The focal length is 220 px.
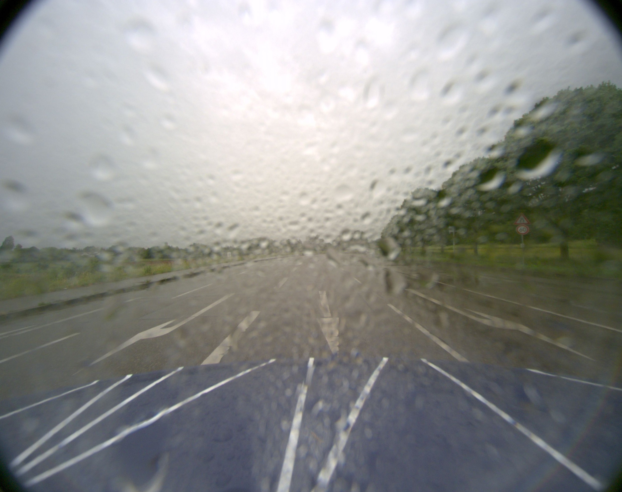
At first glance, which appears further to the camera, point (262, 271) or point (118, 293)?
point (262, 271)

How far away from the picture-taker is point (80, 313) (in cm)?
676

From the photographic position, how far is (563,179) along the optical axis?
42.2 feet

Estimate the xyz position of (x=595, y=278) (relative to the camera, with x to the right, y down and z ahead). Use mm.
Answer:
(11984, 1254, 9232)

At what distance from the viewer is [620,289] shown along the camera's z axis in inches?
318

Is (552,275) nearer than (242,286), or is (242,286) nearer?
(242,286)

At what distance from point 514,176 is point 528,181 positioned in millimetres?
831

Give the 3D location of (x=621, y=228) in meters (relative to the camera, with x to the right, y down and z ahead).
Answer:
(50.14, -3.28, 35.44)

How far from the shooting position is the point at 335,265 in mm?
19868

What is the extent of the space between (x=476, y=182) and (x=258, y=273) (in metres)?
23.0

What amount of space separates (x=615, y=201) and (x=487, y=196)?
6.29 m

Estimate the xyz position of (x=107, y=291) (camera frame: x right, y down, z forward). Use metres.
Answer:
(-8.63, 1.82, 9.19)

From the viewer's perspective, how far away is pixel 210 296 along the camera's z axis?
26.7ft

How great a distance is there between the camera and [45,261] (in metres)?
73.7

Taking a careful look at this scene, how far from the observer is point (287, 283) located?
1016 centimetres

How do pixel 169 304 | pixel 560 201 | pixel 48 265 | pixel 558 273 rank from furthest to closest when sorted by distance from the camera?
pixel 48 265, pixel 560 201, pixel 558 273, pixel 169 304

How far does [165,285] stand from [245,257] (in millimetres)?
19582

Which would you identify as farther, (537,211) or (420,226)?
(420,226)

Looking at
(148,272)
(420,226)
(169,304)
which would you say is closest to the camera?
(169,304)

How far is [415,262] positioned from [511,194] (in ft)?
37.5

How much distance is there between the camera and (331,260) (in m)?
27.3

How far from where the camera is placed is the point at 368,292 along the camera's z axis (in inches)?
307

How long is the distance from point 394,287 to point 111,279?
15310 mm
